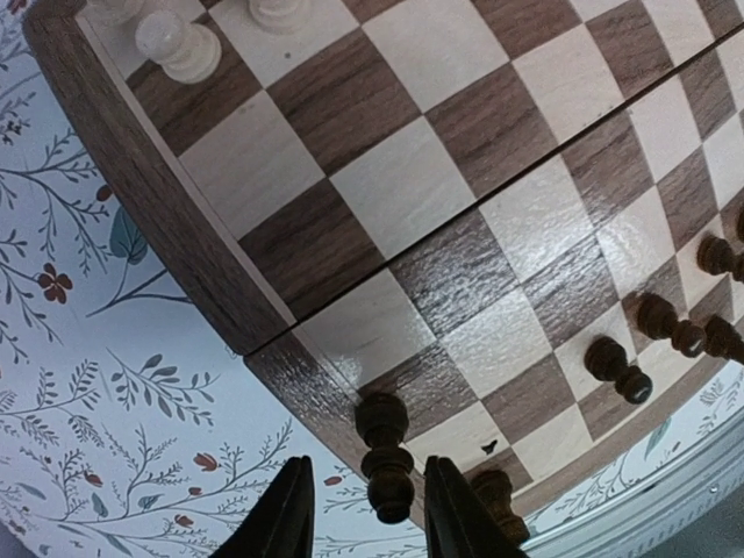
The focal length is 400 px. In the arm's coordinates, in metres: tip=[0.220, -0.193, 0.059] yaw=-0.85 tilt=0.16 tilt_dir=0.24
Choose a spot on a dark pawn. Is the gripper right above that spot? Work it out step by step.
Dark pawn: pixel (606, 359)
Going straight down, the gripper lands at: (369, 465)
Error right in the image ≈ 0.083 m
Error up in the image ≈ 0.014 m
Image right, in the arm's axes = (cos(yaw), sin(yaw)) = (cos(-0.85), sin(-0.85)) = (0.660, -0.751)
Image up, in the arm's axes = (-sin(yaw), cos(yaw)) = (0.751, 0.660)
Move = error right × image right + error up × image up = 0.083 × (0.660, -0.751) + 0.014 × (0.751, 0.660) = (0.065, -0.053) m
New position = tip + move = (0.220, -0.193) + (0.065, -0.053) = (0.285, -0.246) m
Distance to move = √(0.065² + (-0.053)²) = 0.084 m
Lined up (within 0.02 m)? 0.084 ≥ 0.02, so no
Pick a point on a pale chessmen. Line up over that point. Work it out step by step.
Pale chessmen: pixel (277, 16)
Going straight down, the gripper lands at: (369, 465)
Error right in the image ≈ -0.021 m
Error up in the image ≈ 0.114 m
Image right, in the arm's axes = (cos(yaw), sin(yaw)) = (cos(-0.85), sin(-0.85)) = (0.660, -0.751)
Image up, in the arm's axes = (-sin(yaw), cos(yaw)) = (0.751, 0.660)
Move = error right × image right + error up × image up = -0.021 × (0.660, -0.751) + 0.114 × (0.751, 0.660) = (0.072, 0.091) m
New position = tip + move = (0.220, -0.193) + (0.072, 0.091) = (0.292, -0.102) m
Distance to move = √(0.072² + 0.091²) = 0.116 m
Lined up before moving (within 0.02 m)? 0.116 ≥ 0.02, so no
